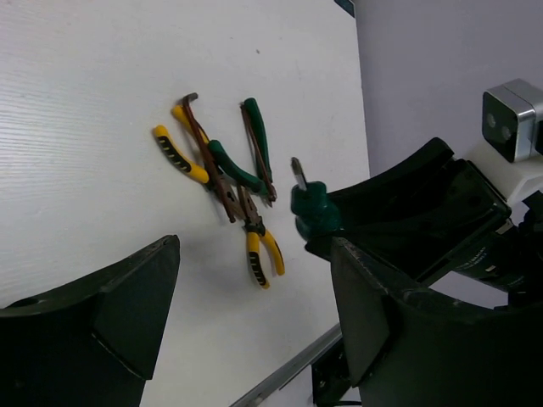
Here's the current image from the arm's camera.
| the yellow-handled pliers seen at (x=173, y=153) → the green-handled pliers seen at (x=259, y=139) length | 15 centimetres |
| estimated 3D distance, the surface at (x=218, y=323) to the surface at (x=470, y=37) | 75 centimetres |
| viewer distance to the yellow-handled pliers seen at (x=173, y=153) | 36 centimetres |
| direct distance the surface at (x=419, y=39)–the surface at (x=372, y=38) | 11 centimetres |
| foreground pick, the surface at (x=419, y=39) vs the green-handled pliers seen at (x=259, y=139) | the green-handled pliers seen at (x=259, y=139) |
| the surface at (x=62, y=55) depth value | 29 centimetres |
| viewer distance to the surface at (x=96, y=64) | 31 centimetres |
